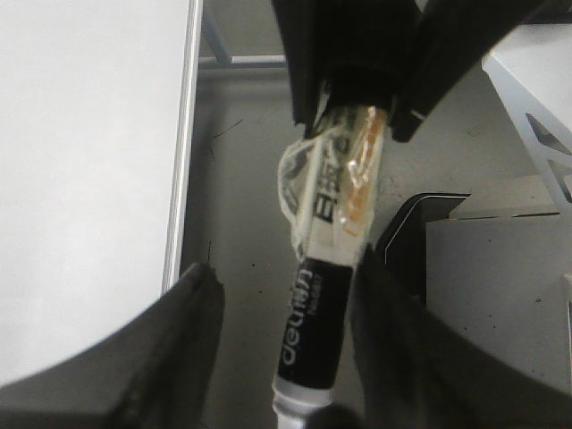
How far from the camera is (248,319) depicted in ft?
3.51

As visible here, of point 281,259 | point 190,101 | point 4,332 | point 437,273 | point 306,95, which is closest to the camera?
point 306,95

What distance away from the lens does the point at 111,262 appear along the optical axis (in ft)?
1.24

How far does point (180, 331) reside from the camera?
0.09 m

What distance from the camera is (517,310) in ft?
1.90

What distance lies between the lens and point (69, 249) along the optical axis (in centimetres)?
34.9

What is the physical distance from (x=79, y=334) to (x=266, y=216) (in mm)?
777

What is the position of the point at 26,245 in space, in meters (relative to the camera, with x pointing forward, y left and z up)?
(0.324, 0.191, -0.037)

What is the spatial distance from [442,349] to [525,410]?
0.02 metres

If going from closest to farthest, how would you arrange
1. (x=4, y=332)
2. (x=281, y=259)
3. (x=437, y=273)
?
1. (x=4, y=332)
2. (x=437, y=273)
3. (x=281, y=259)

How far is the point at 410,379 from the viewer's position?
7.9 centimetres

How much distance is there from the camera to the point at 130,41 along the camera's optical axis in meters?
0.41

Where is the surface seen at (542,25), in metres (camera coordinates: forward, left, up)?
(0.410, -0.237, 0.157)

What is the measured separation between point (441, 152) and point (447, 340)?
1098mm

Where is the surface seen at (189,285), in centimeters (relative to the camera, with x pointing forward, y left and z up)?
(10.6, 2.4, -2.2)

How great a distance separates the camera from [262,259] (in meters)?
1.09

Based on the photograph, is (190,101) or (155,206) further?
(190,101)

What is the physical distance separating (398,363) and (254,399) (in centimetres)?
104.8

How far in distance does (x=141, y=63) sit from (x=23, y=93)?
0.12 metres

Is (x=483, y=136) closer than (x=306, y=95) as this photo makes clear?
No

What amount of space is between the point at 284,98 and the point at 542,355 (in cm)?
85.6

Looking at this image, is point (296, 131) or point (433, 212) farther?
point (296, 131)

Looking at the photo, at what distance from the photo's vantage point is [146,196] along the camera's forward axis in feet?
1.35
